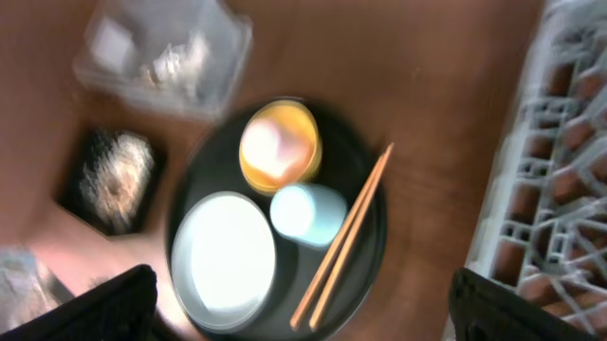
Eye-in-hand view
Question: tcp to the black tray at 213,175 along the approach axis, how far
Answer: 39.5 centimetres

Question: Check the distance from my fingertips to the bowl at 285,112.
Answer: 35.4 centimetres

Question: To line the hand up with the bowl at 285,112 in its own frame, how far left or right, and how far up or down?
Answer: left by 2.3 centimetres, down by 3.4 centimetres

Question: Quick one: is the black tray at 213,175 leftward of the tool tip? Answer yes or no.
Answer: yes

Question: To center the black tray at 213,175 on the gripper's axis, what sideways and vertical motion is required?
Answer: left by 14.9 centimetres, down by 15.4 centimetres

